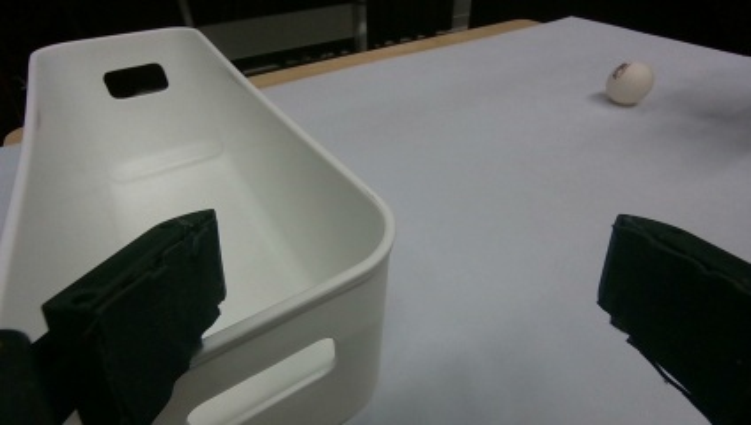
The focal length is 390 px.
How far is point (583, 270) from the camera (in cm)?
22.2
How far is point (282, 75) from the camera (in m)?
0.512
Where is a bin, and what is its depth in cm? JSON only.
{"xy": [293, 188], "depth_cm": 18.1}
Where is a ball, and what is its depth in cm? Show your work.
Position in the image: (629, 84)
Opposite edges: (629, 62), (629, 105)
Size in the image = 105 - 62 = 43 px
Real size ≈ 4.0 cm
Depth = focal length * real size / size in the image = 390 * 4.0 / 43 = 36.3 cm
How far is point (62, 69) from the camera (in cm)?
24.8
